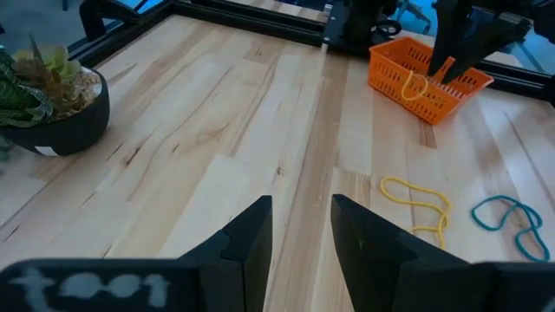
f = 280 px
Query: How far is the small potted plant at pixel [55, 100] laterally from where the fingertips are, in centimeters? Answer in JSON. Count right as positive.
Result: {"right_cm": -20}
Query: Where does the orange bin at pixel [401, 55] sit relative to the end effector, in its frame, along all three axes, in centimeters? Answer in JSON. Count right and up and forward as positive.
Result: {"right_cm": 19, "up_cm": 6, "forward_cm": 40}
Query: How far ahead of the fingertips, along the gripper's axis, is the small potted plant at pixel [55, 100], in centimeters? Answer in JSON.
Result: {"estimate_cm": 14}
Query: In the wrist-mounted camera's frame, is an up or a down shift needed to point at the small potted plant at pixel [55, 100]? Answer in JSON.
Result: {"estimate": "up"}
